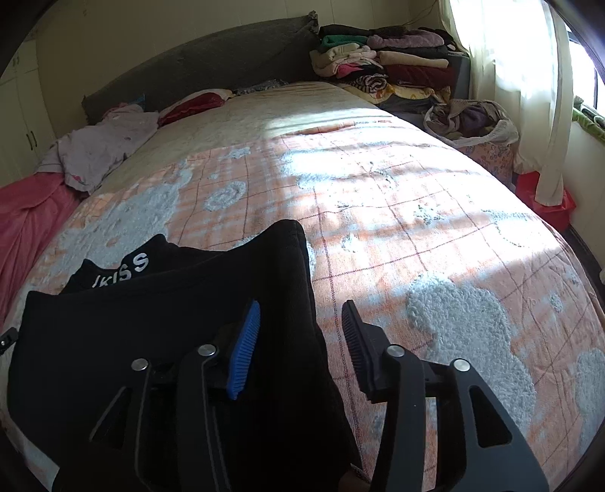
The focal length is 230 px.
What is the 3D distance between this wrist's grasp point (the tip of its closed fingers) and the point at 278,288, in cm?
2.2

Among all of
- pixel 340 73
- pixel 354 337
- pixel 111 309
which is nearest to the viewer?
pixel 354 337

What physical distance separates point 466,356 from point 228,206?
282 mm

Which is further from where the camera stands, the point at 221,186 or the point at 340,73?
the point at 340,73

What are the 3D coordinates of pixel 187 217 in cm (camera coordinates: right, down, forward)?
(-14.6, -4.0, 27.5)

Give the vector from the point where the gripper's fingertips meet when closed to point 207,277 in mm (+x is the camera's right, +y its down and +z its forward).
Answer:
(-70, -14, 33)

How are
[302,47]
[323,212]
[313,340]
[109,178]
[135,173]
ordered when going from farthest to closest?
1. [302,47]
2. [109,178]
3. [135,173]
4. [323,212]
5. [313,340]

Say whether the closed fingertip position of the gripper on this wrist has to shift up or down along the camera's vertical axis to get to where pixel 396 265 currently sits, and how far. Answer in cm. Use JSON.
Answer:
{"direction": "up", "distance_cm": 2.3}

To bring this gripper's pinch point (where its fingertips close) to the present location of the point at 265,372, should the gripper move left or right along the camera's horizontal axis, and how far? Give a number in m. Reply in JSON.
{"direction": "left", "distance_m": 0.020}

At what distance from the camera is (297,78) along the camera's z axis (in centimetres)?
140.1

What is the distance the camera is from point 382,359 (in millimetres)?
73

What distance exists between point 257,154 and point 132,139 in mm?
937

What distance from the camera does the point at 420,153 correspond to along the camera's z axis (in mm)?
318

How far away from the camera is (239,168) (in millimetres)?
356

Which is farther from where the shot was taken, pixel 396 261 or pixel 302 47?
pixel 302 47

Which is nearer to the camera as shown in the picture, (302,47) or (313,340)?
(313,340)

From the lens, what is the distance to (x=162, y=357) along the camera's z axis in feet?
0.414

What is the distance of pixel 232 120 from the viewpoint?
666mm

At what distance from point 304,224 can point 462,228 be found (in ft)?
0.528

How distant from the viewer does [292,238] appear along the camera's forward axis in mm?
158

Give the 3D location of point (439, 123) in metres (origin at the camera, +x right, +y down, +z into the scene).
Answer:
(0.735, -0.661, 0.938)

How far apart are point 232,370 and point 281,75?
185.9 cm

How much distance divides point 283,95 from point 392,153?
84.7 cm

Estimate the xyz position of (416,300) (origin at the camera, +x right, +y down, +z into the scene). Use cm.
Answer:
(8.2, 3.7, 14.7)

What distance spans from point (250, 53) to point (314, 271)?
72.40 inches

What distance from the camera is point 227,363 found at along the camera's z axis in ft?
0.234

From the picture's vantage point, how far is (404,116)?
3.684ft
